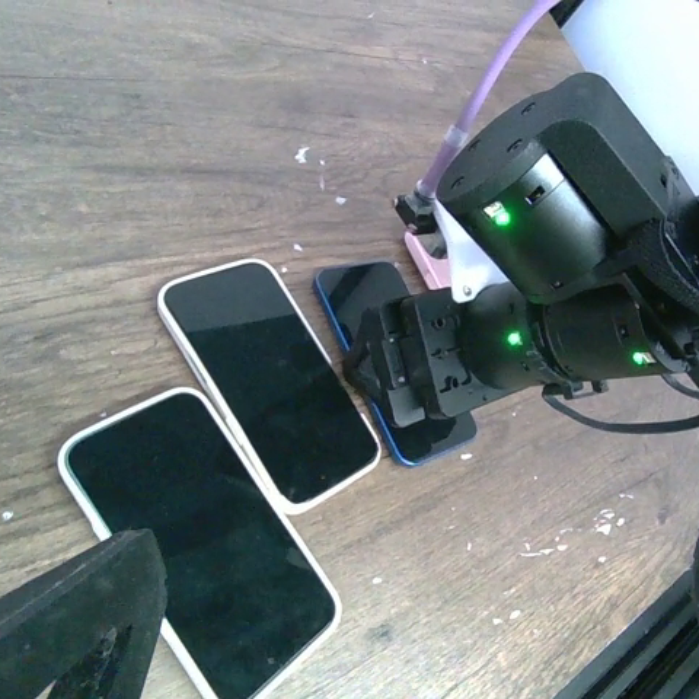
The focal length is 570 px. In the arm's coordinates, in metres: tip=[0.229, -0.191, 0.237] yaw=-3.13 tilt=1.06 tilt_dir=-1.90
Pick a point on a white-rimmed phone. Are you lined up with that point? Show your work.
White-rimmed phone: pixel (265, 379)
Where the gripper would land if lowered vertically: (189, 641)
Error right in the image ~ 0.017 m
Error up in the image ~ 0.138 m
Image right, in the arm's axes = (cos(yaw), sin(yaw)) = (cos(-3.13), sin(-3.13)) = (-1.000, -0.012)
Image up, in the arm's axes = (-sin(yaw), cos(yaw)) = (0.012, -1.000)
Move = error right * image right + error up * image up = 0.017 * (-1.000, -0.012) + 0.138 * (0.012, -1.000) = (-0.015, -0.138) m
Target = tip + move = (0.229, -0.191) + (-0.015, -0.138) = (0.214, -0.329) m
Distance to move = sqrt((-0.015)**2 + (-0.138)**2) = 0.139 m
Lined up (within 0.02 m)? 0.139 >= 0.02, so no
